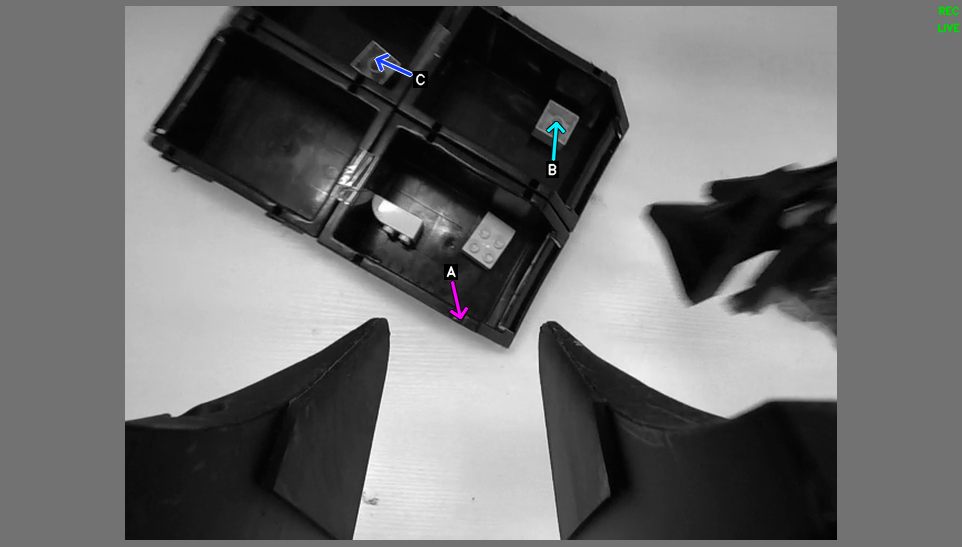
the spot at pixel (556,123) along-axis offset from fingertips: 11.7 inches
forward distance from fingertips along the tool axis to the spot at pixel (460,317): 4.3 inches
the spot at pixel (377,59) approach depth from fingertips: 12.6 inches
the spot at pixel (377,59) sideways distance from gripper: 3.4 inches to the left
